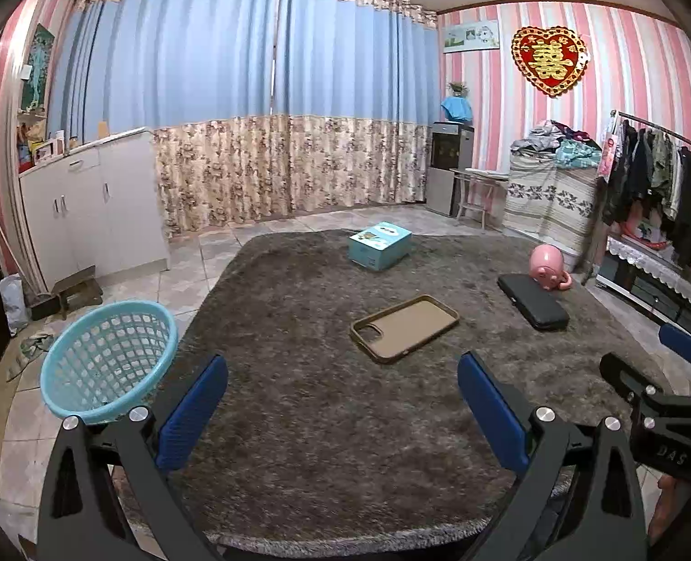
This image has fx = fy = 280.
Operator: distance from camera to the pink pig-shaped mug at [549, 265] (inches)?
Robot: approx. 17.0 inches
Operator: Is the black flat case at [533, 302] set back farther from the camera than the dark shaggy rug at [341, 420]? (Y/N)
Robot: Y
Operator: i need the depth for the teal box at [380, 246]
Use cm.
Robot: approx. 47.9 centimeters
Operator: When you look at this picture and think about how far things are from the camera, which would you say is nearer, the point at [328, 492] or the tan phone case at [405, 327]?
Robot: the point at [328, 492]
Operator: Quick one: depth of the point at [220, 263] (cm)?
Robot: approx. 166.2 centimeters
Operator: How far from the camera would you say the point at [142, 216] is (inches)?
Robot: approx. 53.1 inches
